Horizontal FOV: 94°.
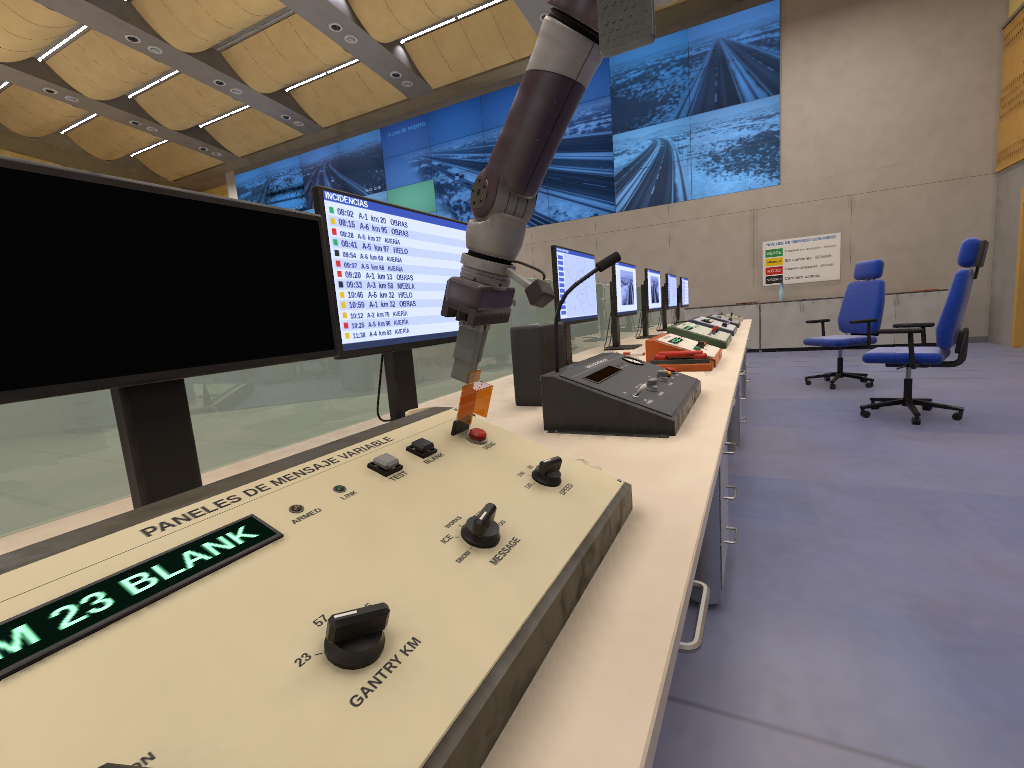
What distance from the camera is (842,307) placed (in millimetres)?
5304

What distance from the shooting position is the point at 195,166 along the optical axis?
1466.7 cm

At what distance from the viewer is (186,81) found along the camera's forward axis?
35.617 ft

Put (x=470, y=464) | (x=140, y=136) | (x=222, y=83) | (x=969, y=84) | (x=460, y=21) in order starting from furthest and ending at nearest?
(x=140, y=136), (x=222, y=83), (x=460, y=21), (x=969, y=84), (x=470, y=464)

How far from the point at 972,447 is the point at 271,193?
53.796ft

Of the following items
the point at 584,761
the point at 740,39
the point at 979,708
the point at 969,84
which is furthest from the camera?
the point at 740,39

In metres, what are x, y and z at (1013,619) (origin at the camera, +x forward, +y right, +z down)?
(1.445, 1.511, 0.710)

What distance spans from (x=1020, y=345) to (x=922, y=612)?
8140mm

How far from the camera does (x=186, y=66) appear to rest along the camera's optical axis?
9865 mm

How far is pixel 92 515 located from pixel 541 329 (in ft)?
3.417

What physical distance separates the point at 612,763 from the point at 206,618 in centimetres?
26.7

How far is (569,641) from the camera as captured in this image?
15.73 inches

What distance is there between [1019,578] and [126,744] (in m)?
2.430

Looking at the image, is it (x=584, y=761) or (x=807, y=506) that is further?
(x=807, y=506)

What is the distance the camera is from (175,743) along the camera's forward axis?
0.773 ft

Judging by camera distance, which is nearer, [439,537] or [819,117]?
[439,537]

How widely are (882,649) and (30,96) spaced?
17299 mm

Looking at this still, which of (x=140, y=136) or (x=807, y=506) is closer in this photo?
(x=807, y=506)

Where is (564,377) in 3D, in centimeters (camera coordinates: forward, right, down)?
(108.6, 11.9, -1.5)

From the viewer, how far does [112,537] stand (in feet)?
1.138

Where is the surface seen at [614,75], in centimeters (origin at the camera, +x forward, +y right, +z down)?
(955.9, 204.4, -615.1)

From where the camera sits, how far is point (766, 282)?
893.7 cm

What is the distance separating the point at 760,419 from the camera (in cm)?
401.5
